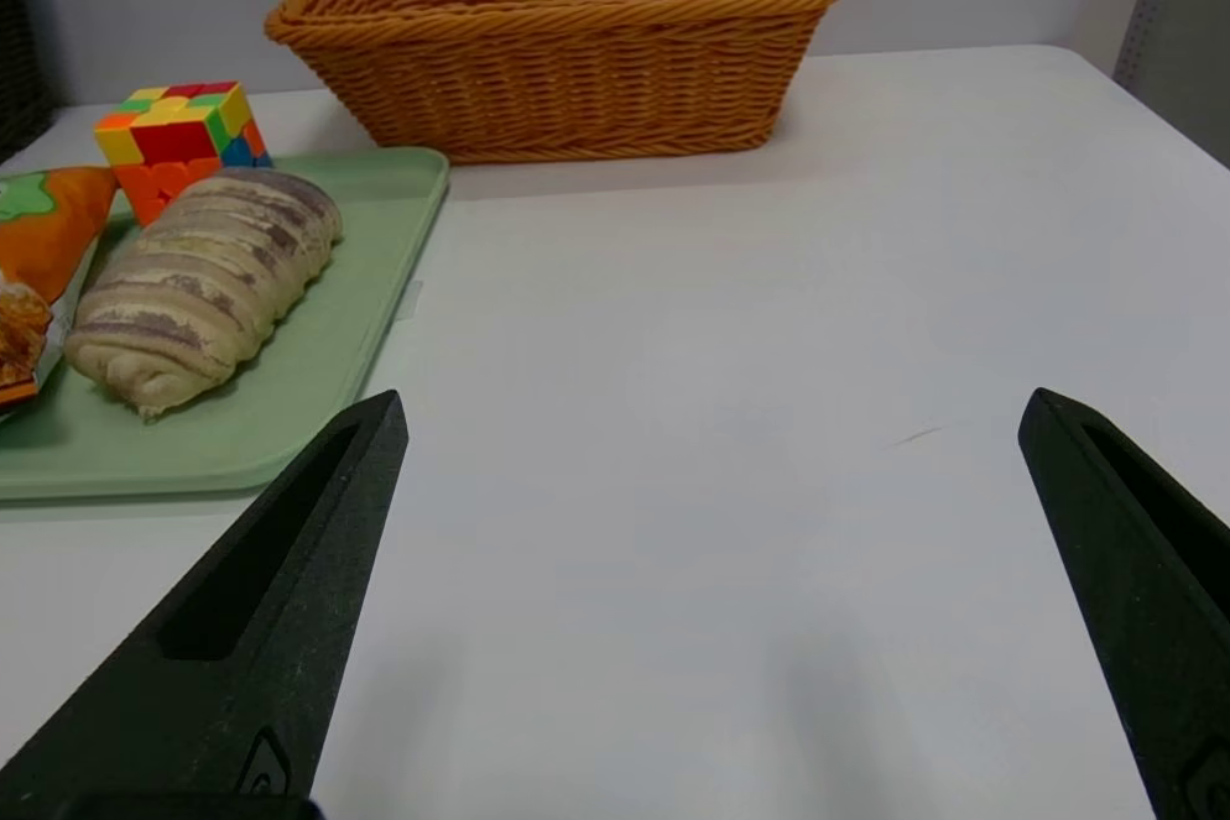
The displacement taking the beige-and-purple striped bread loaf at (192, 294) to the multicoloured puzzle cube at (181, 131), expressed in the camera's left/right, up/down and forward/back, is 2.1 inches left, 3.7 inches up and 3.4 inches forward.
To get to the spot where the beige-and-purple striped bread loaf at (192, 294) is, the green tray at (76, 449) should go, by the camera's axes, 1.6 inches right, 2.2 inches up and 0.2 inches forward.
